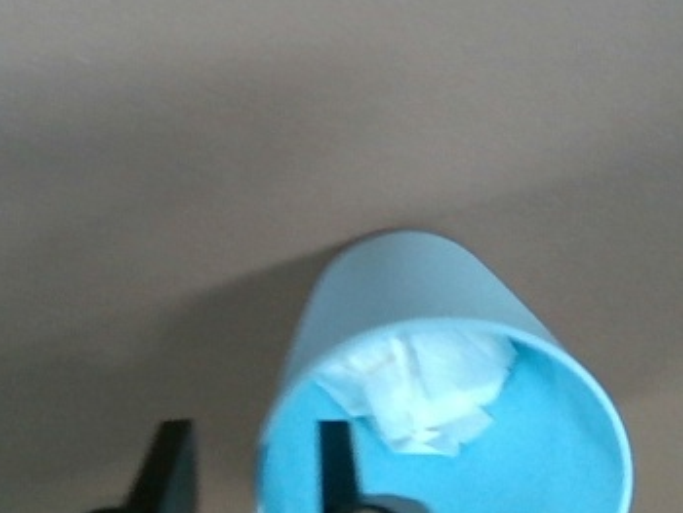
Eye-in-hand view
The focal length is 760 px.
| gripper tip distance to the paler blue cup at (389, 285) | 1.9 inches. |
